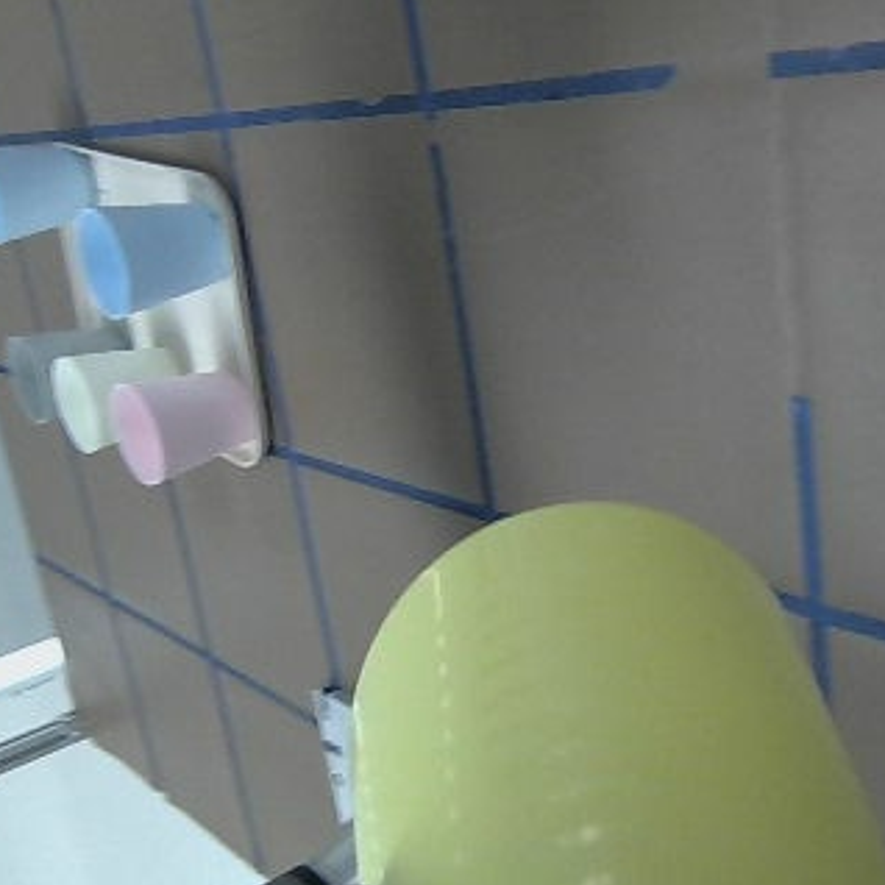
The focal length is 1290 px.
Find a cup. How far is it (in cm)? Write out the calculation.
Location: (20, 190)
Opposite edges: (20, 144), (35, 232)
Apparent size = sqrt((35 - 20)^2 + (232 - 144)^2) = 89 px
Actual size: about 7.0 cm
Depth = focal length * actual size / apparent size = 1290 * 7.0 / 89 = 101.5 cm
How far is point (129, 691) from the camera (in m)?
1.450
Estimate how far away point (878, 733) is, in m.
0.580
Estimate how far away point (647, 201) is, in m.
0.587
